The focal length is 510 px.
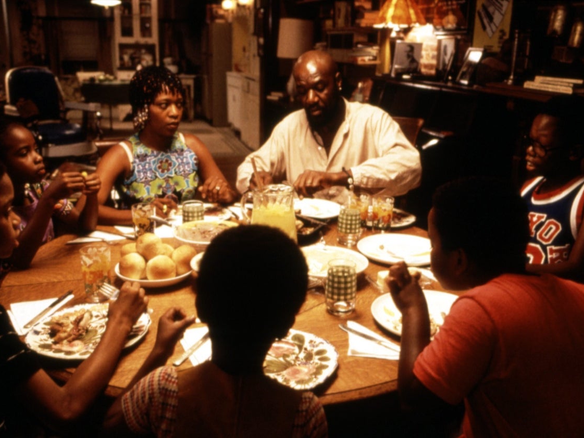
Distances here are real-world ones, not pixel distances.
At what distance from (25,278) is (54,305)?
278 millimetres

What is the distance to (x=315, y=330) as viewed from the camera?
53.4 inches

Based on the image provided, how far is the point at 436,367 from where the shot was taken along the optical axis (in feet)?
3.32

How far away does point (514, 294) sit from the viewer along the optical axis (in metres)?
1.01

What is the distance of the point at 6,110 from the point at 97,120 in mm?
1116

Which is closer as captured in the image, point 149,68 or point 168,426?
point 168,426

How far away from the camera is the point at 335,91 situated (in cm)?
278

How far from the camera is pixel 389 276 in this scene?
127 centimetres

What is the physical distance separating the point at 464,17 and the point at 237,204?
2.79m

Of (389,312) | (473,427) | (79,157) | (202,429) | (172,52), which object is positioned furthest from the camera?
(172,52)

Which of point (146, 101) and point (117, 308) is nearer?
point (117, 308)

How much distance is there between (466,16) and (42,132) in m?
5.12

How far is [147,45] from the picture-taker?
11.4 meters

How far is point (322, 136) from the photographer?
2968mm

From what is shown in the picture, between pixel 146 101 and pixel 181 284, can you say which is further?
pixel 146 101

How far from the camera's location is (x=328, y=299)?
1456 millimetres

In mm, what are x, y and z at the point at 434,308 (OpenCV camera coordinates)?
(419, 261, 1485)

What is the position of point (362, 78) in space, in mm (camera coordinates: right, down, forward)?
(811, -1609, 5799)

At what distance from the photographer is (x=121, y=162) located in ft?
8.13

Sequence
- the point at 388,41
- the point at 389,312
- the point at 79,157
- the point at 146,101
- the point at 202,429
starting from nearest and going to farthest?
the point at 202,429, the point at 389,312, the point at 146,101, the point at 388,41, the point at 79,157

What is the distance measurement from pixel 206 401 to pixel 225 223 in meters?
1.24

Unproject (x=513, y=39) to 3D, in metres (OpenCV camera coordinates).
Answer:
(1.55, -1.26, 3.54)

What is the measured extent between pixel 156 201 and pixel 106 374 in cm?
123
